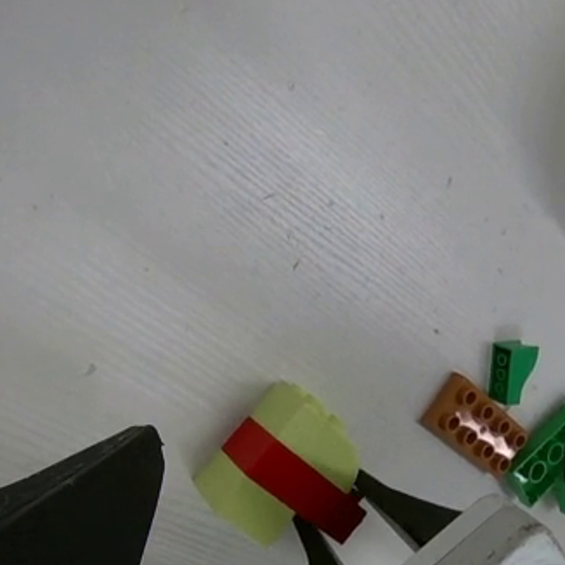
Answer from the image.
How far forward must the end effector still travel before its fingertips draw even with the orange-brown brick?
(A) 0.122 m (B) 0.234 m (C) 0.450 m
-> A
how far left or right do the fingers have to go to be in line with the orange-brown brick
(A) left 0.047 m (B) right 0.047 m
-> B
